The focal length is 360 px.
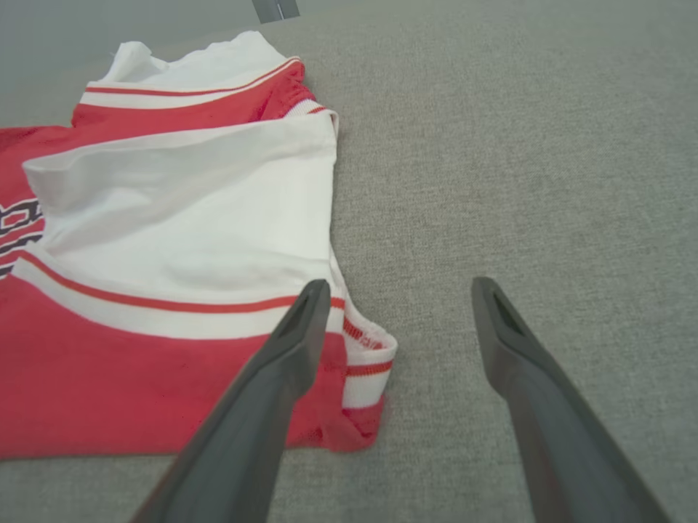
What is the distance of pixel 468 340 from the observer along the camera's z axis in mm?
125

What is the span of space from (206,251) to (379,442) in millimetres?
110

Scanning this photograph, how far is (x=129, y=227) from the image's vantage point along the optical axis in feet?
0.61

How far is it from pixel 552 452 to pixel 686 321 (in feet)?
0.32

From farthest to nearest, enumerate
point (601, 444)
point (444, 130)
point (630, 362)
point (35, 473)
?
point (444, 130)
point (35, 473)
point (630, 362)
point (601, 444)

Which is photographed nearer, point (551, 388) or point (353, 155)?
point (551, 388)

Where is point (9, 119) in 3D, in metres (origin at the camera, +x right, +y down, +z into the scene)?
(-0.293, -0.123, 0.324)

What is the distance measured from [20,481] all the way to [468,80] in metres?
0.28

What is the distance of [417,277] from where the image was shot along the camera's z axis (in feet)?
0.47

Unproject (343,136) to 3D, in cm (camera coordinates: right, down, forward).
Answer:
(-0.3, -6.9, 19.8)

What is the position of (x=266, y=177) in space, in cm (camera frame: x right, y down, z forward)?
(-4.2, -4.3, 18.7)

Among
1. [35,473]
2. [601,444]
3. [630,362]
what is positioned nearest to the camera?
[601,444]

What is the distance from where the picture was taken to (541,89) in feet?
0.62

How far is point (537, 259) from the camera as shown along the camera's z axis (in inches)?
5.32

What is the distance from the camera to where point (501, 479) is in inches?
4.01

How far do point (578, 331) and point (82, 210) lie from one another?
0.767 ft

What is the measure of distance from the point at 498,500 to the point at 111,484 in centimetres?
13.1

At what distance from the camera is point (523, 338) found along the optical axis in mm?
80

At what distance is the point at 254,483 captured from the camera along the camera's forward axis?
65mm

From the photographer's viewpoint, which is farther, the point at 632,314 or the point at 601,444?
the point at 632,314

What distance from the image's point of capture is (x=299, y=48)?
0.911 feet

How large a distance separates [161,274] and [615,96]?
0.25m

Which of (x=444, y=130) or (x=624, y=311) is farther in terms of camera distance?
(x=444, y=130)
